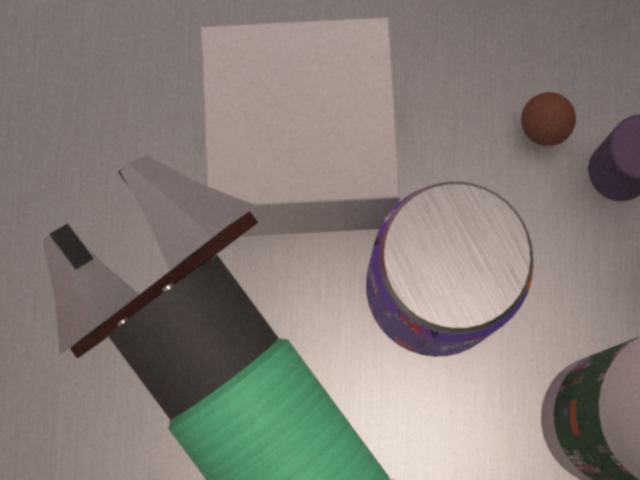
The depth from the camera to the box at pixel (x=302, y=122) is six hundred forty-four millimetres.
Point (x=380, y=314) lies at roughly six hundred sixty-four millimetres from the camera.
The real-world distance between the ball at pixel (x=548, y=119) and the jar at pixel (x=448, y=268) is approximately one hundred forty-nine millimetres.
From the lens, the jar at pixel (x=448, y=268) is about six hundred two millimetres away.
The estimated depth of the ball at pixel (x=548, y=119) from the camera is seven hundred three millimetres.
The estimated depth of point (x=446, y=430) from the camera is seven hundred two millimetres.
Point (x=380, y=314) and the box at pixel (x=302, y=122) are one hundred fifteen millimetres apart.
